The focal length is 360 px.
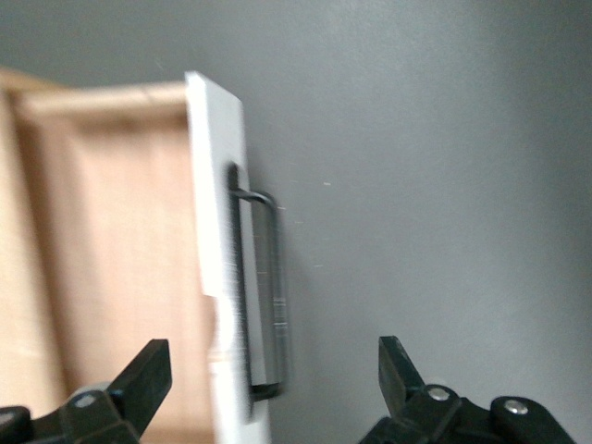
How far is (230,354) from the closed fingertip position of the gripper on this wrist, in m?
0.10

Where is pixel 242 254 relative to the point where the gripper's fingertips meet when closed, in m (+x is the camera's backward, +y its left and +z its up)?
(-0.108, 0.032, 0.040)

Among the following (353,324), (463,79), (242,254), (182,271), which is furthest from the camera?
(353,324)

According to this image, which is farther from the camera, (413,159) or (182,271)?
(413,159)

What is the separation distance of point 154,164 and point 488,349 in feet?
1.34

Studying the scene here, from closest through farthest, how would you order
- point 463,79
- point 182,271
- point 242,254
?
point 242,254, point 182,271, point 463,79

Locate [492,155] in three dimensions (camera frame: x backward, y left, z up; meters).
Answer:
(-0.378, -0.206, 0.074)

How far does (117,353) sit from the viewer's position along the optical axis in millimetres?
335

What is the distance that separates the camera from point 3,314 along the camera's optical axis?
0.828ft

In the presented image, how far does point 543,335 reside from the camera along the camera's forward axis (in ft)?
1.31

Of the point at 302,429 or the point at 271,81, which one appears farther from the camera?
the point at 302,429

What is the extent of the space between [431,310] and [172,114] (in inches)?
13.49

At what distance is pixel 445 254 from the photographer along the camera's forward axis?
40.3 cm

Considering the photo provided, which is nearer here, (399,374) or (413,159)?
(399,374)

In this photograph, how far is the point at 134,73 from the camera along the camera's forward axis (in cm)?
42.9

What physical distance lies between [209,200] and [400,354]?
0.495ft

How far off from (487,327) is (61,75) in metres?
0.60

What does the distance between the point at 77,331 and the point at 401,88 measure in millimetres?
397

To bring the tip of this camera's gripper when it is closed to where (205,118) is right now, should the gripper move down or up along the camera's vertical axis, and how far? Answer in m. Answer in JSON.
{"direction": "up", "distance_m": 0.129}

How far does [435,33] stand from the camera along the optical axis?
36.8cm

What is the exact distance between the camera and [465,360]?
419 mm

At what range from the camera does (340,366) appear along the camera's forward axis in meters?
0.45

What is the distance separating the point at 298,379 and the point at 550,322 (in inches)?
11.91

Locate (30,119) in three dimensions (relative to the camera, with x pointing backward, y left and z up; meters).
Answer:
(-0.251, 0.190, 0.075)

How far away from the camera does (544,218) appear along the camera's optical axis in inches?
14.97

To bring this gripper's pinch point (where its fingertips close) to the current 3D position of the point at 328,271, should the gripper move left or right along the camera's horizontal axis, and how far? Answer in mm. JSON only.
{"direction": "right", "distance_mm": 46}

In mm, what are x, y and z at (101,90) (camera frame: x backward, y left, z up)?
(-439, 244, 168)
